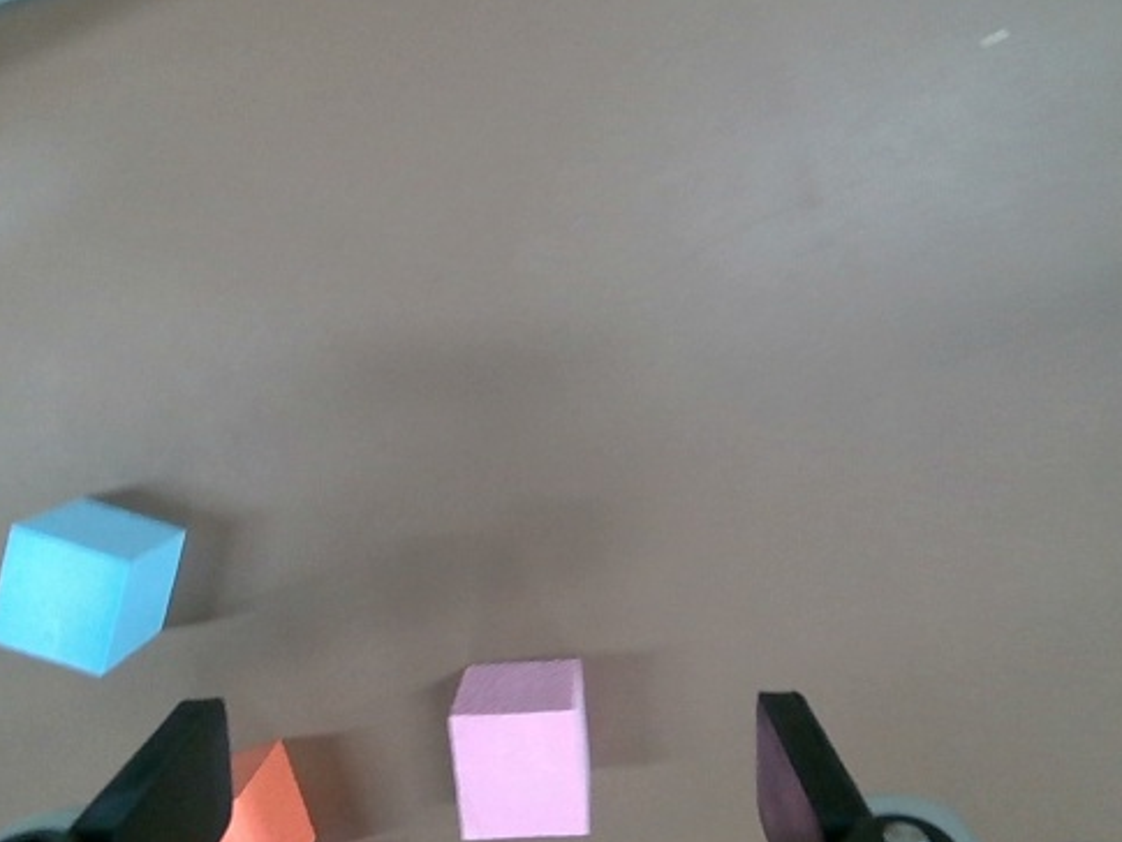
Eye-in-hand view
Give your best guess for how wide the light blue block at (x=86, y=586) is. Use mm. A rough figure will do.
83 millimeters
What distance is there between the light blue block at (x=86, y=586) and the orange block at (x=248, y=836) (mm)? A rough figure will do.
145 millimeters
